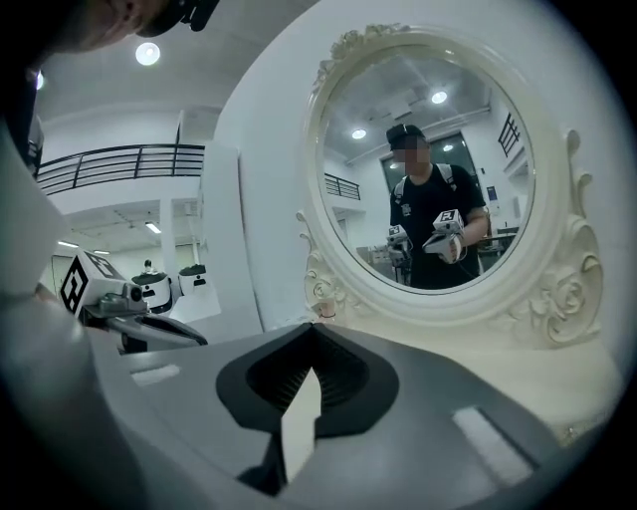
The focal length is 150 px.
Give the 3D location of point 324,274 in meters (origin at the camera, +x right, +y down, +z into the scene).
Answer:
(0.023, 0.067, 0.399)

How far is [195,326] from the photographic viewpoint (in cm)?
95.9

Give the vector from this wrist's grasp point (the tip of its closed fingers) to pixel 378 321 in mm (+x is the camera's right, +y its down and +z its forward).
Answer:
(149, 111, 202)

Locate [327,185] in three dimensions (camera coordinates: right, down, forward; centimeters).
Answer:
(3.2, -17.7, 39.7)

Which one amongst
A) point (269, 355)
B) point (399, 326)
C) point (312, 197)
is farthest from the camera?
point (312, 197)

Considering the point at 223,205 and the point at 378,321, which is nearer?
the point at 378,321

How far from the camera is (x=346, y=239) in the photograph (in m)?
0.37

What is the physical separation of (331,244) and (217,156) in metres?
1.27

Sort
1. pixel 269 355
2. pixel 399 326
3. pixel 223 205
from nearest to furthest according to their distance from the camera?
pixel 269 355
pixel 399 326
pixel 223 205

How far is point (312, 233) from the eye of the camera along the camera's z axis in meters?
0.41

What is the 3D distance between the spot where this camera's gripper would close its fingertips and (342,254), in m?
0.26

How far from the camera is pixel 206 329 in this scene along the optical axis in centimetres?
98.3

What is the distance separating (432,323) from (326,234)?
0.979ft

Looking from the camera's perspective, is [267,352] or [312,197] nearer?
[267,352]

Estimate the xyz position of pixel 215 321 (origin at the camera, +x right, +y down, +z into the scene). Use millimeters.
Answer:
(-809, 575, 999)

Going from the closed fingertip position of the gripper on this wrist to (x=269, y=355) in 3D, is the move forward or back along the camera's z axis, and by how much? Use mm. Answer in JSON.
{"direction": "back", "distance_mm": 44}

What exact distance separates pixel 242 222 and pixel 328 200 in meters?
0.89

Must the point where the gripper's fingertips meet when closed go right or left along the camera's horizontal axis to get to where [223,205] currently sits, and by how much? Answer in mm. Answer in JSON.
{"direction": "left", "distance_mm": 690}

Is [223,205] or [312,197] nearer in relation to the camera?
[312,197]

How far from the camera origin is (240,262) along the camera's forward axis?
1043 millimetres

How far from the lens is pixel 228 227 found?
1009 millimetres

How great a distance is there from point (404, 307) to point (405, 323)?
0.04 metres

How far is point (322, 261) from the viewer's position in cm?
39.7

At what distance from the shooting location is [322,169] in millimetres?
394

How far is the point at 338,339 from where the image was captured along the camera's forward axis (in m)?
0.08

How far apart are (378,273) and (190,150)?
17.765 ft

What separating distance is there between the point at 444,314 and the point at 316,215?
0.35m
